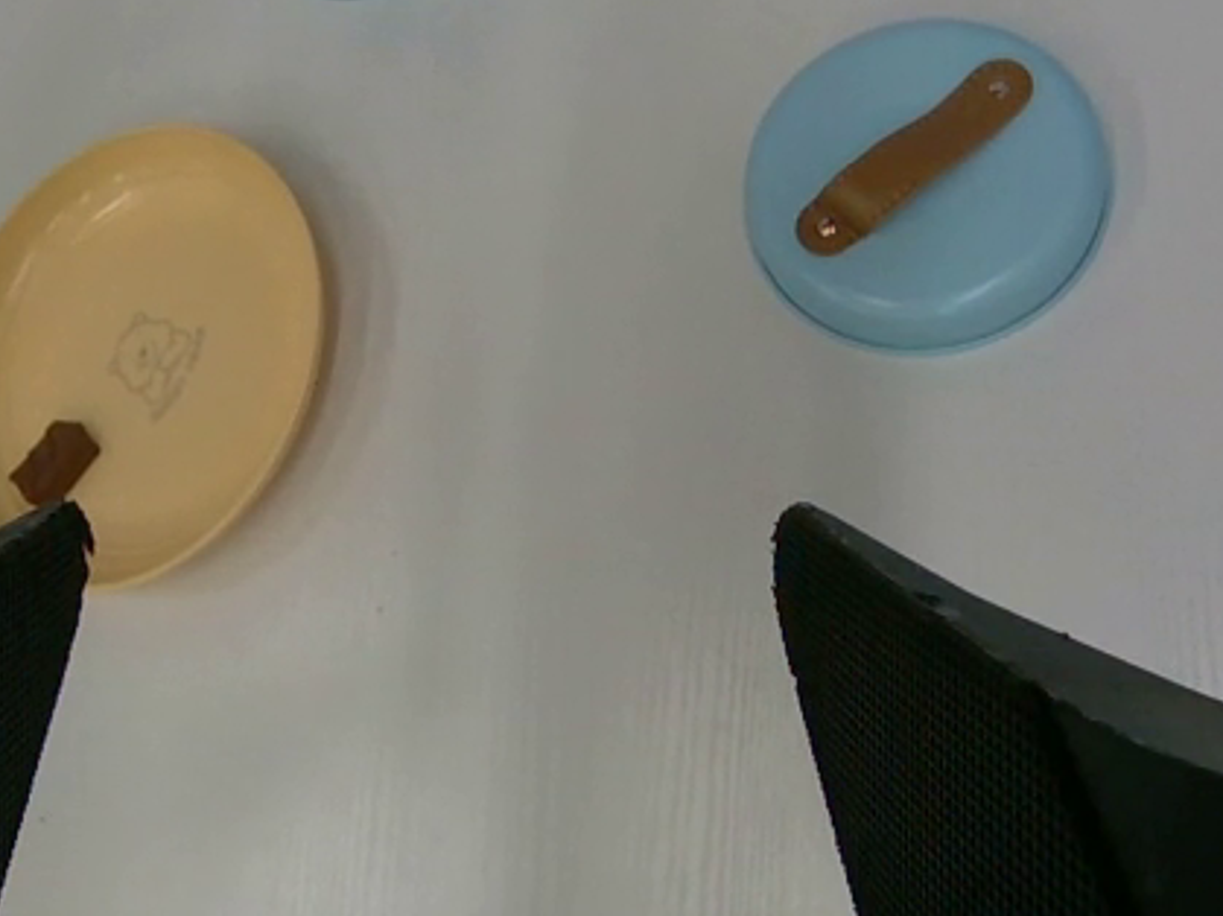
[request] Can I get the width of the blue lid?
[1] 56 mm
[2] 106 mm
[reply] 2
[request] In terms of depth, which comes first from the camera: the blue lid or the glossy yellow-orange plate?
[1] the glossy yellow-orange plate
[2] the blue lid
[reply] 2
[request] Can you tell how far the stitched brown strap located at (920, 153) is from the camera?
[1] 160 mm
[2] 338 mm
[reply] 2
